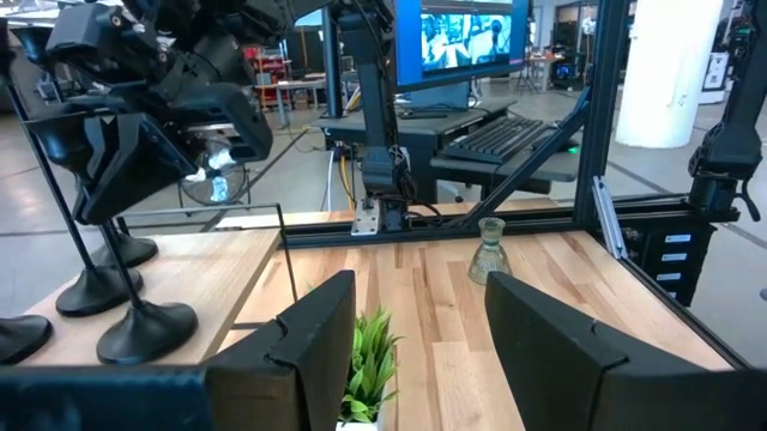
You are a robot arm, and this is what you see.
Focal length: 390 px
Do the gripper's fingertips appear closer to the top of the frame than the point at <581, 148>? no
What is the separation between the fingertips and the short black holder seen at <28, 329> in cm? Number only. 36.0
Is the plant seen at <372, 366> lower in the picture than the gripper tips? yes
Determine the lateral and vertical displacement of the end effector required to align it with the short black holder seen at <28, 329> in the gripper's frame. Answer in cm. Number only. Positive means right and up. -29.5, -13.1
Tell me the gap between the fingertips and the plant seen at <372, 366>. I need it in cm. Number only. 24.3
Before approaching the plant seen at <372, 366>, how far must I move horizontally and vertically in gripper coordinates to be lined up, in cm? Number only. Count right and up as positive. -2.3, -17.4
